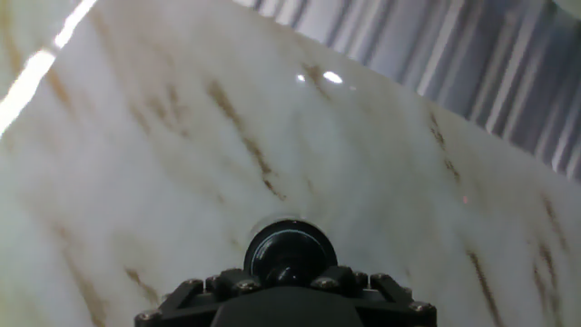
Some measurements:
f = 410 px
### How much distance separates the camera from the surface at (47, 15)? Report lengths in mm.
Looks like 380 mm.

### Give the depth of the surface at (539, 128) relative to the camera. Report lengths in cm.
It's 43.2 cm away.

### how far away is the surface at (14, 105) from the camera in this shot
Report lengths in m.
Around 0.369 m.

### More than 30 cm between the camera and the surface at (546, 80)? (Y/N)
Y

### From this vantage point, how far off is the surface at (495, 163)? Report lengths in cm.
41.9 cm or so.

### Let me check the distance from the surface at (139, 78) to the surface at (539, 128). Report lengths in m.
Somewhere around 0.407 m.

